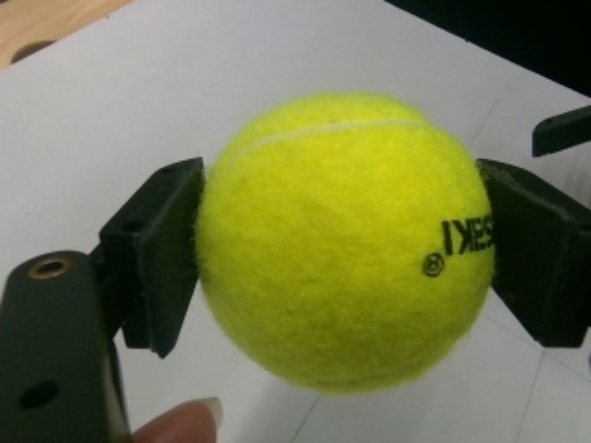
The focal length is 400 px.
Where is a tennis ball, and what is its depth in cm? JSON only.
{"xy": [346, 250], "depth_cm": 7.5}
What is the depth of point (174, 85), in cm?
29.5
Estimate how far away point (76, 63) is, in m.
0.294
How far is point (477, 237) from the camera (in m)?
0.084
